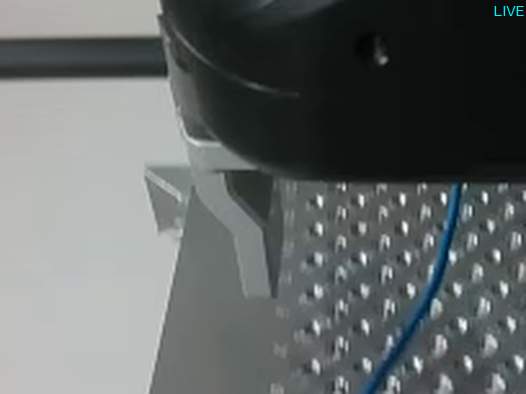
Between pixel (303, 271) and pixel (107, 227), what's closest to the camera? pixel (303, 271)
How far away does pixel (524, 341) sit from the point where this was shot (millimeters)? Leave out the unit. 304
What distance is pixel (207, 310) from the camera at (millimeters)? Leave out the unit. 334
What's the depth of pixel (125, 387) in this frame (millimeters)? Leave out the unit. 326
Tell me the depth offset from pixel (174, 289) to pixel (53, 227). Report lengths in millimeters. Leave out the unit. 63
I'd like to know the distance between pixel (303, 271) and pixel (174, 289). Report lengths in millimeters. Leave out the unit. 56
